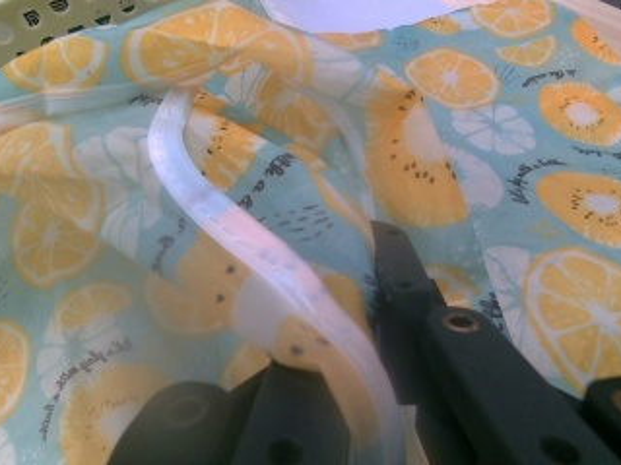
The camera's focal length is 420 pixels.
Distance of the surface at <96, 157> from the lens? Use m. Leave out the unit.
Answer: 0.125
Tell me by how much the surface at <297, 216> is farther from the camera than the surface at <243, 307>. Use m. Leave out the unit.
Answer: 0.032
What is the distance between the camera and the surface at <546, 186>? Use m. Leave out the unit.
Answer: 0.202
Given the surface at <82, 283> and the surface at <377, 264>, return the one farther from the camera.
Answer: surface at <82, 283>
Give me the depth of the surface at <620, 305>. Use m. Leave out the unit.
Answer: 0.165
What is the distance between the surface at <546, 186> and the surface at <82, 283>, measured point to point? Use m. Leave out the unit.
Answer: 0.205
